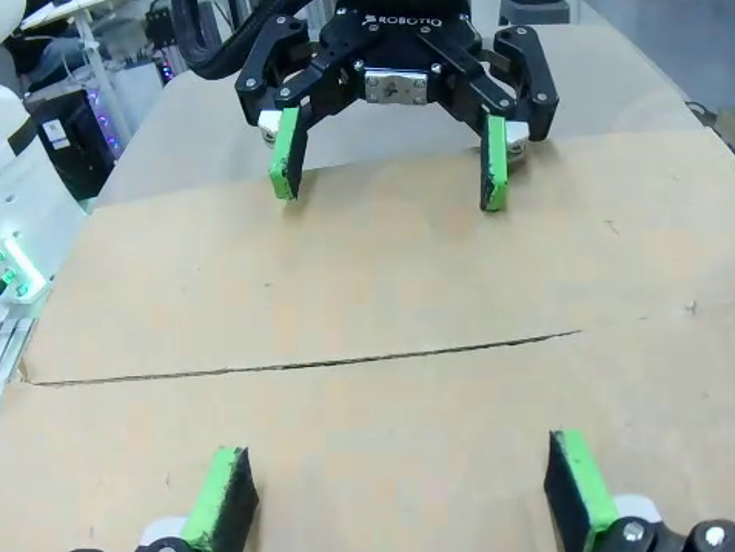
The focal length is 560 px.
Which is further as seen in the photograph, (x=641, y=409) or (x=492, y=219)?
(x=492, y=219)

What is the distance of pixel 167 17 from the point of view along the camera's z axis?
5.673 feet

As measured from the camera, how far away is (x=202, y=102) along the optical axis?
0.610 meters

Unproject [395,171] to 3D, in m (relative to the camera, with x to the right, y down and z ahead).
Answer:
(0.014, -0.051, 0.271)

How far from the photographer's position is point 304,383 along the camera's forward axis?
0.566ft

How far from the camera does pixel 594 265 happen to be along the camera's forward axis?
0.191 meters

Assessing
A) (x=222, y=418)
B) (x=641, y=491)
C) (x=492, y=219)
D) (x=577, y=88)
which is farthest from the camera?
(x=577, y=88)

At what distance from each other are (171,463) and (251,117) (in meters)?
0.170

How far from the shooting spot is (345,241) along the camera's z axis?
0.789ft

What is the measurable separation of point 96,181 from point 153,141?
61.85 inches

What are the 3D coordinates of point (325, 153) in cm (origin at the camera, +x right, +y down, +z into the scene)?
(-3.7, -10.9, 48.8)

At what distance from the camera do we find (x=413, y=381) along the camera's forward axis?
0.551 ft

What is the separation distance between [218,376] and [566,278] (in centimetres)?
12.5

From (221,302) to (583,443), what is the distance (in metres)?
0.142

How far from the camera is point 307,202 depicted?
0.264 metres

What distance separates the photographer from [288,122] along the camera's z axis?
24.7 centimetres

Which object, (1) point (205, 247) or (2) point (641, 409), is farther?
(1) point (205, 247)

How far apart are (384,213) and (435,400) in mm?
110

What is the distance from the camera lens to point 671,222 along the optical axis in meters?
0.201

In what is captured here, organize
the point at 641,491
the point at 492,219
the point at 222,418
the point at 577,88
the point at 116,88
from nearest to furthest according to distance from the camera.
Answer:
the point at 641,491
the point at 222,418
the point at 492,219
the point at 577,88
the point at 116,88

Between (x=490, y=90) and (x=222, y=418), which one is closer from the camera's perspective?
(x=222, y=418)

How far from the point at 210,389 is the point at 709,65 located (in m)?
3.132

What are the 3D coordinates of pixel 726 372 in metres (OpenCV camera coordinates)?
(0.114, 0.030, 0.150)
